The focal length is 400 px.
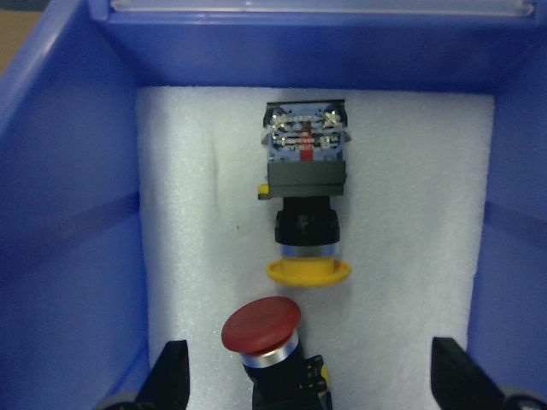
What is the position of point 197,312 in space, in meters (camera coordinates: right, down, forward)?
(-0.041, 0.056, 0.208)

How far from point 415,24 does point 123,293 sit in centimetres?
17.1

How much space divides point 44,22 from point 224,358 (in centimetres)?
17.2

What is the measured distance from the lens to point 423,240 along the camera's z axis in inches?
7.85

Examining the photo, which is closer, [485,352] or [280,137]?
[280,137]

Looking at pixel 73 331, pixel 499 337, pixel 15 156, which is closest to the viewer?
pixel 15 156

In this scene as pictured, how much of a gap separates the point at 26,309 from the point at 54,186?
4.1 cm

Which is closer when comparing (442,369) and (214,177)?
(442,369)

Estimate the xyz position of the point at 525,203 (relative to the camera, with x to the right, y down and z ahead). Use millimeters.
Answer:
(104, -1, 165)

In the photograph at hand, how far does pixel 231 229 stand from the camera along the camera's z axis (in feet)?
0.660

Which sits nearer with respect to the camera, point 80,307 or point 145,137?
point 80,307

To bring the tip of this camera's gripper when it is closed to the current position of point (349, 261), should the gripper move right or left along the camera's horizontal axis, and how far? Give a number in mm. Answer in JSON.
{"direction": "right", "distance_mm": 25}

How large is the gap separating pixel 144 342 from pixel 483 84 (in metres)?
0.211

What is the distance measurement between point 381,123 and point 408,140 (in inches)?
0.62

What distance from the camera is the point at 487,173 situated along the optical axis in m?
0.193

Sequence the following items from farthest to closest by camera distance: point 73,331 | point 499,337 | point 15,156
point 499,337, point 73,331, point 15,156

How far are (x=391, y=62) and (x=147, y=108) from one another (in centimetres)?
11.6

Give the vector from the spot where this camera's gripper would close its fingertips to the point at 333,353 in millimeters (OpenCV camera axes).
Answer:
(18, 21, 50)

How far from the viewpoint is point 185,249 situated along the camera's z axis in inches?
8.00

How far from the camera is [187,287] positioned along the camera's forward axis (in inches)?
8.12

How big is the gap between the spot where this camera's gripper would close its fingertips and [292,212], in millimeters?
56

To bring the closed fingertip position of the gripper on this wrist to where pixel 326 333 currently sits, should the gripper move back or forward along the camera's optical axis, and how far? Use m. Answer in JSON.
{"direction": "forward", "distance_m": 0.049}

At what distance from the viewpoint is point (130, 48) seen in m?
0.169

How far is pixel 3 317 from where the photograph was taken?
112 millimetres

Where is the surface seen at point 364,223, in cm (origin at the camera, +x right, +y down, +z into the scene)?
(4.5, 0.8, 19.9)

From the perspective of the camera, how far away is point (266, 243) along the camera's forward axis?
202 millimetres

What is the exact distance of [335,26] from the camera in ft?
0.503
